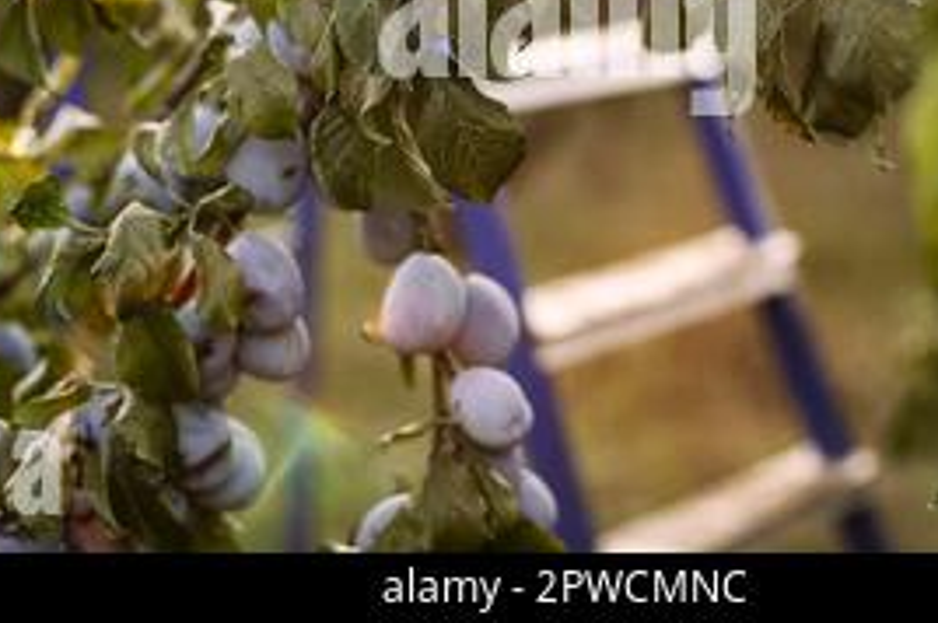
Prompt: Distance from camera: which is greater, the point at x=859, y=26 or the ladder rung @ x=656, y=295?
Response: the ladder rung @ x=656, y=295

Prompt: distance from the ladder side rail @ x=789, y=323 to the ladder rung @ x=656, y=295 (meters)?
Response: 0.33 metres

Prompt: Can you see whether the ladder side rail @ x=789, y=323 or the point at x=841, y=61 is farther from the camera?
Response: the ladder side rail @ x=789, y=323

